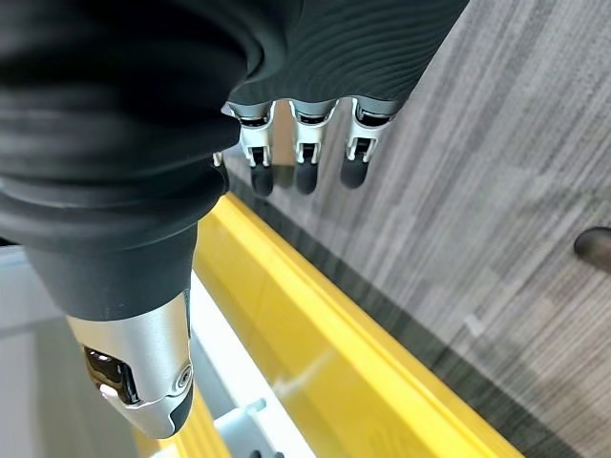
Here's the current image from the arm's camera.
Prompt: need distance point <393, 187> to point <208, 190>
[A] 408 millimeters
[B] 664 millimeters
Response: [B]

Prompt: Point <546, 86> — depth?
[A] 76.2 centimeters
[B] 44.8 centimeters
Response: [B]

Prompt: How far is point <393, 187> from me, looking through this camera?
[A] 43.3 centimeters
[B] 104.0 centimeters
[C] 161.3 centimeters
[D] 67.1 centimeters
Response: [D]

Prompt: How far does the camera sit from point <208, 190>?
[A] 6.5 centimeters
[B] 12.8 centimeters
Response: [A]

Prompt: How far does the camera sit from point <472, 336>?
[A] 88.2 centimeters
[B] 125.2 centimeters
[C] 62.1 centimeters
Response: [C]

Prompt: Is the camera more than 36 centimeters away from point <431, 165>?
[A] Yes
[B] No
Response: [A]

